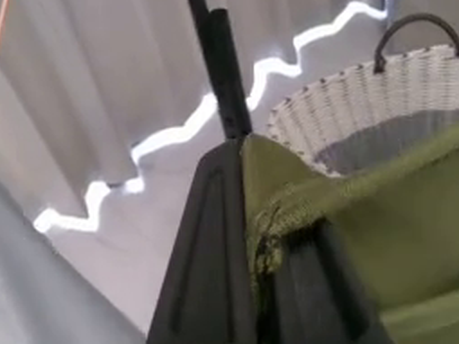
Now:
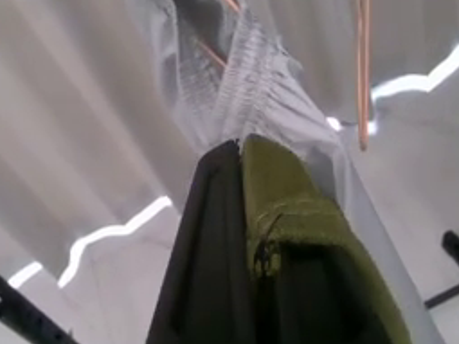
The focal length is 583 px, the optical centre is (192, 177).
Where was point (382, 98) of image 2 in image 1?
[145, 155]
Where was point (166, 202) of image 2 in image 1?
out of view
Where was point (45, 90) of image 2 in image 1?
out of view
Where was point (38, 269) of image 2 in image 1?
out of view
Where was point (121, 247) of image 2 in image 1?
out of view
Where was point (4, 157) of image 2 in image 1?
out of view
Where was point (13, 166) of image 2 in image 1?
out of view
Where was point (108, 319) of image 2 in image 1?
out of view
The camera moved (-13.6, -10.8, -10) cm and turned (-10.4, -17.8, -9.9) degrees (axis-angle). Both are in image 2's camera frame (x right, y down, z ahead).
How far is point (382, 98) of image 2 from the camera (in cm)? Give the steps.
Same point in image 1: (145, 155)
Lens distortion: small
Without the rotation = (145, 155) rotated by (10.4, 17.8, 9.9) degrees = (344, 53)
Parallax in y = 53 - 98 = -45 px
Pixels from centre = 53 - 177 = -124 px
Depth = (focal length * move down - pixels from centre * move ahead) / parallax = (583 * (-10.8) - (-124) * (-10)) / (-45) = (-6296.4 - 1240) / (-45) = -7536.4 / (-45) = 167.5 cm
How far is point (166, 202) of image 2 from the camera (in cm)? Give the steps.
Same point in image 1: out of view, so can't triangulate
Depth by eye ≈ 168.3 cm
